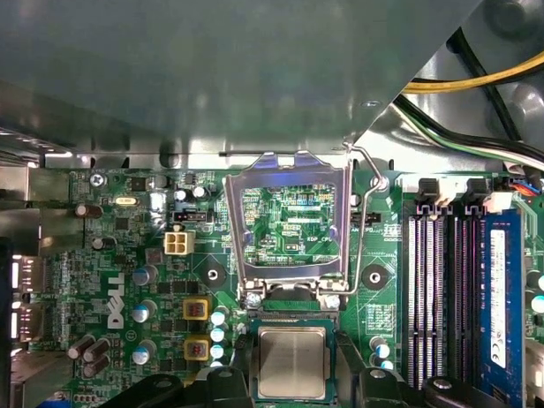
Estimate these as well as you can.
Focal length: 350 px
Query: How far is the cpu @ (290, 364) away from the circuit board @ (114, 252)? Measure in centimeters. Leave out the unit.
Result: 9.7
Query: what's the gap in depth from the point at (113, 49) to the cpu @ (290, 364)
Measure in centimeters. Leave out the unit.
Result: 8.6
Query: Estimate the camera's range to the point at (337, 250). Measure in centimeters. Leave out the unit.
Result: 16.0
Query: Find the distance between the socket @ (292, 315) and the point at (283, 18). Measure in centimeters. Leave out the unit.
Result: 13.0
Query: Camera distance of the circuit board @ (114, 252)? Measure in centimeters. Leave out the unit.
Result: 16.6
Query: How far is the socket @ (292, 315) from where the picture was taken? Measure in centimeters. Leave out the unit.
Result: 15.7
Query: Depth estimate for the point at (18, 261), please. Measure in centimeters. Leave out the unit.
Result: 16.0
